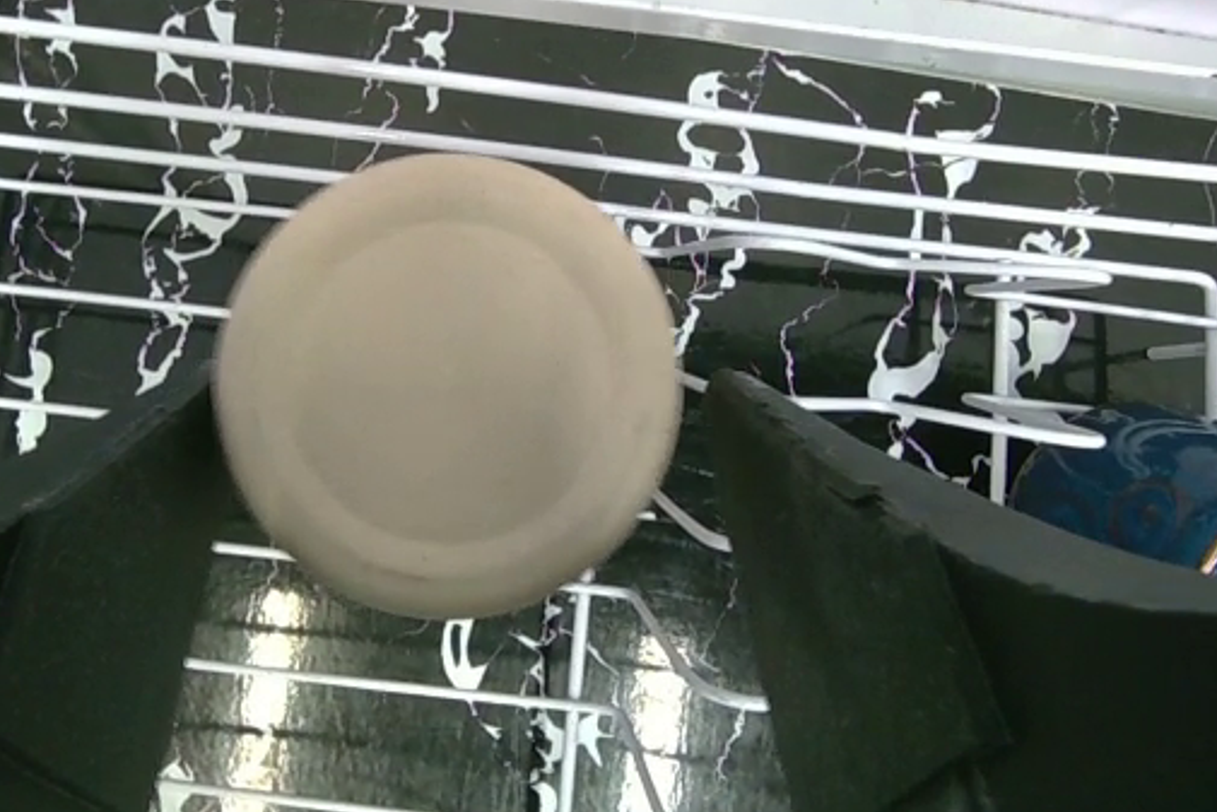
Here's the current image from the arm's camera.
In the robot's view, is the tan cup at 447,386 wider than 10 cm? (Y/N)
N
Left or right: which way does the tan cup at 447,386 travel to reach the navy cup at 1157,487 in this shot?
right
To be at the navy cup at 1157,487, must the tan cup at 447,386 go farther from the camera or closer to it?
farther
